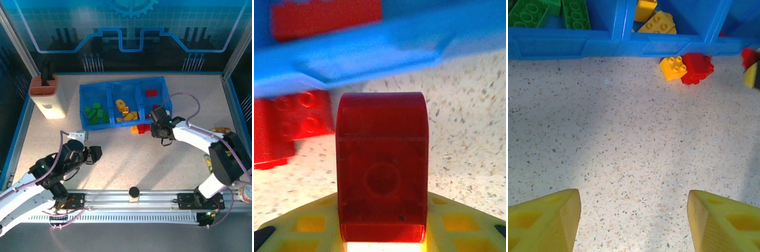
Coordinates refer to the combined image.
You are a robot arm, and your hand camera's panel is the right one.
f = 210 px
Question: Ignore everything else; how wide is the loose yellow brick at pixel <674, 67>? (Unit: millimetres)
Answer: 37 millimetres

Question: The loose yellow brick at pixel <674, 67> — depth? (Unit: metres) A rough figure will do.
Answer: 0.31 metres

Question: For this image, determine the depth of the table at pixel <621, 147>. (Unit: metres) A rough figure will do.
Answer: 0.26 metres

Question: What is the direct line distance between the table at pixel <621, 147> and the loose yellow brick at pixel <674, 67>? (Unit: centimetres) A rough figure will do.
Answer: 15 centimetres

